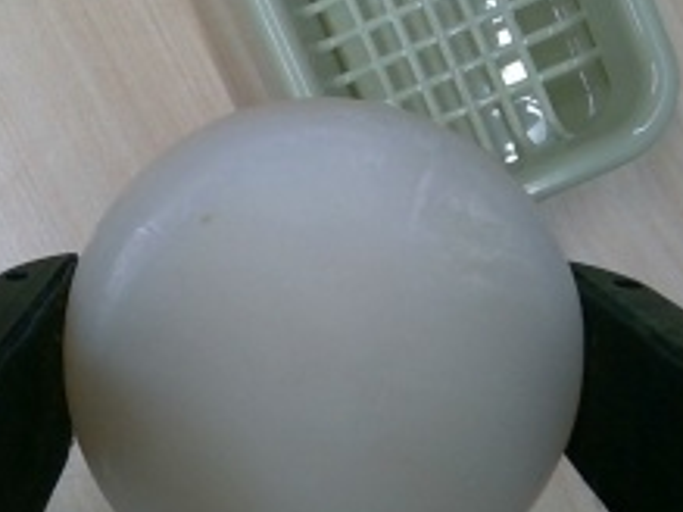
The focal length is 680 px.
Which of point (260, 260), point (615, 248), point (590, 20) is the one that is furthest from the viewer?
point (615, 248)

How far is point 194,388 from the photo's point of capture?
77mm

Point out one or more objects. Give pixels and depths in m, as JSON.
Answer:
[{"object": "green tray", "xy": [453, 14], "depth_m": 0.182}, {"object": "white ball", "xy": [325, 348], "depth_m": 0.077}]

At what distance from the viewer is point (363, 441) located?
80 mm

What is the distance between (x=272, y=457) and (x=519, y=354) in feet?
0.103

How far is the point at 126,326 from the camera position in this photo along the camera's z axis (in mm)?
77

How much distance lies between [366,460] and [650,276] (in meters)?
0.148

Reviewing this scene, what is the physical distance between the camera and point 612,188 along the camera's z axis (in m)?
0.199

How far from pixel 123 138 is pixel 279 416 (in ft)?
0.419

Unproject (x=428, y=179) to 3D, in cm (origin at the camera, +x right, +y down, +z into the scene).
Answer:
(1.0, -0.9, 7.9)

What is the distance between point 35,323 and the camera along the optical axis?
0.251 feet

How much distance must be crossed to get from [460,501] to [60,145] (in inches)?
5.75

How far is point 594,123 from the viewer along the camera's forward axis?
0.176m

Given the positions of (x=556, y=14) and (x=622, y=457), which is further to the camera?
(x=556, y=14)

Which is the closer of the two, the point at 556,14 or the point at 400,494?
the point at 400,494

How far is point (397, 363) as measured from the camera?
0.079 m

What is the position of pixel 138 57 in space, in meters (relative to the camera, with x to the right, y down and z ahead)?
(-0.056, -0.055, 0.181)

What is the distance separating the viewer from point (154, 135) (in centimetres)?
18.3
